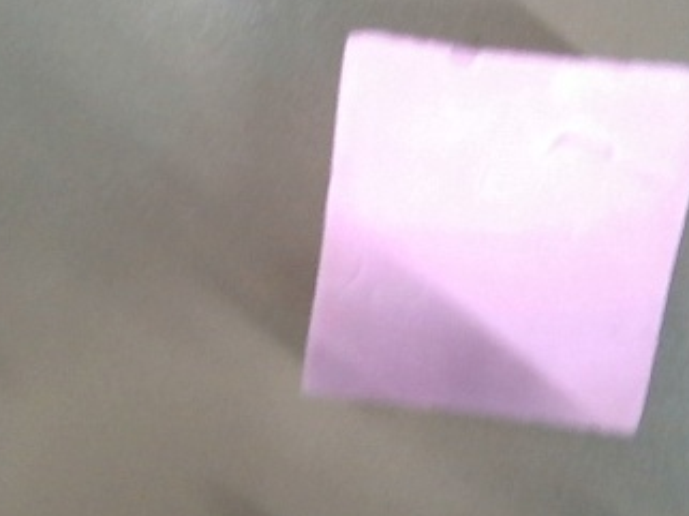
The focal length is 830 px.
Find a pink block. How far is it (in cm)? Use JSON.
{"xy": [510, 191], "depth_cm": 13.8}
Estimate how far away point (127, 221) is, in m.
0.209
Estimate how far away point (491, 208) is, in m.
0.138
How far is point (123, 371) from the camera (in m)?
0.217
